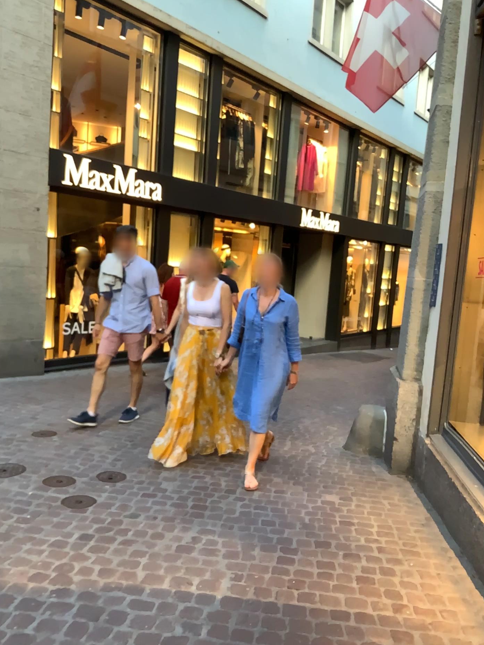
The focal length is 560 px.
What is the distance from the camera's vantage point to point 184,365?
4.18 metres

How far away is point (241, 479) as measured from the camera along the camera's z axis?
12.4 feet

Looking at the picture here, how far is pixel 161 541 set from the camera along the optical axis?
2.84 m

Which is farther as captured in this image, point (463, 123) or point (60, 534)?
point (463, 123)

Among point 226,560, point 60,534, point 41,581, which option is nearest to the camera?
point 41,581

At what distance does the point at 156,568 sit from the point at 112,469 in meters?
1.42

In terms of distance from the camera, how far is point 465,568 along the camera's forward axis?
2814 millimetres

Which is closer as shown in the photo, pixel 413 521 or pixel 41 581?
pixel 41 581

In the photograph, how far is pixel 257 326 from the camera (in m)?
3.88

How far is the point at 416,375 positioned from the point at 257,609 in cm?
239

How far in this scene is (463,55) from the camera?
3.64m

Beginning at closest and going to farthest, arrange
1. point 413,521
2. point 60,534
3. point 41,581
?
point 41,581 → point 60,534 → point 413,521

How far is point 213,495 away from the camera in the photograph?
352cm

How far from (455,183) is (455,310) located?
863mm

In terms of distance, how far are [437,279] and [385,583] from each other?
86.8 inches

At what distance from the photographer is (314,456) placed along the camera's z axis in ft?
14.6

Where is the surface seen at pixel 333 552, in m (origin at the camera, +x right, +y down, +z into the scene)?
(0.46, 1.16, 2.83)

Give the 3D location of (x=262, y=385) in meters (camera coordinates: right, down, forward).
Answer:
(0.15, 0.45, 3.92)

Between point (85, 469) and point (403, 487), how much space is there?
7.24ft

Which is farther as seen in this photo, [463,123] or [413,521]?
[463,123]

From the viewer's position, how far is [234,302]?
4.13m

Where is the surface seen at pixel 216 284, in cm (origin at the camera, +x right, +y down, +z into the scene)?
(-19, -28, 419)

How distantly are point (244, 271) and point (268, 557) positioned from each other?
210cm
